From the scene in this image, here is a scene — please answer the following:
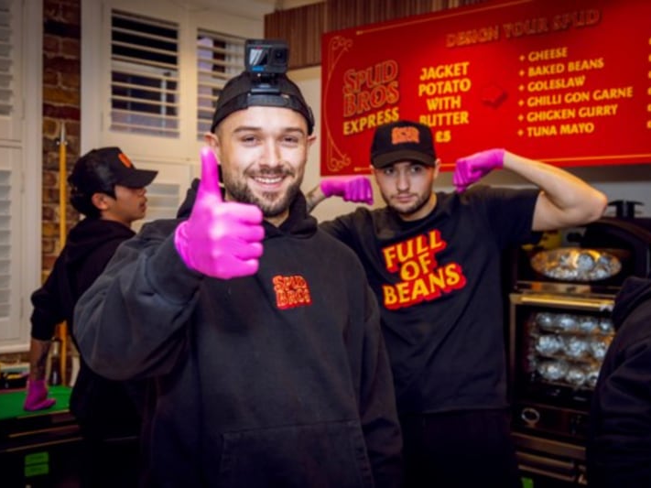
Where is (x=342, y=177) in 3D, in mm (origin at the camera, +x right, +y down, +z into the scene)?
(96, -370, 4258)

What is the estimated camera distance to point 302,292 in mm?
1685

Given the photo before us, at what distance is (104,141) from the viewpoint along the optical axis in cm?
415

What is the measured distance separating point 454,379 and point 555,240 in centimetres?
117

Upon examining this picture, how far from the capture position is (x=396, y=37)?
3853 millimetres

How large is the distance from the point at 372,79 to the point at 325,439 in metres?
2.67

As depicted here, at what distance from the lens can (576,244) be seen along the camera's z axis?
11.6 feet

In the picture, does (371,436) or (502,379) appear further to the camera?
(502,379)

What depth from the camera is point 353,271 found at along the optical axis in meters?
1.87

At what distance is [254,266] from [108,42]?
3.25m

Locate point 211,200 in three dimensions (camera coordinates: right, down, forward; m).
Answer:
(-0.19, -0.07, 1.29)

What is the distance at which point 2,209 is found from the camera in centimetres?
386

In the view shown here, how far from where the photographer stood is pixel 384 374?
1.92 metres

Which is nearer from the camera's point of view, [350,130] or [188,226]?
[188,226]

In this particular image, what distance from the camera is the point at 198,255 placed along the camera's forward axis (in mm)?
1266

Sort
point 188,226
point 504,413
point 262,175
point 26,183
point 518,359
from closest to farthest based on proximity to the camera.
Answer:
point 188,226
point 262,175
point 504,413
point 518,359
point 26,183

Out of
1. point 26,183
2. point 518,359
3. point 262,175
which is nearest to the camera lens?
point 262,175

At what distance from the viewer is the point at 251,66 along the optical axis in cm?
163

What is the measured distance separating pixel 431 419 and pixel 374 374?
0.79 metres

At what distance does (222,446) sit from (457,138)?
7.94ft

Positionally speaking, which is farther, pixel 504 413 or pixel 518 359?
pixel 518 359

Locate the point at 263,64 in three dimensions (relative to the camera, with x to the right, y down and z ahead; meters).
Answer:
(-0.13, -0.38, 1.62)

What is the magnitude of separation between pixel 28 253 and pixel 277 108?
2.72m
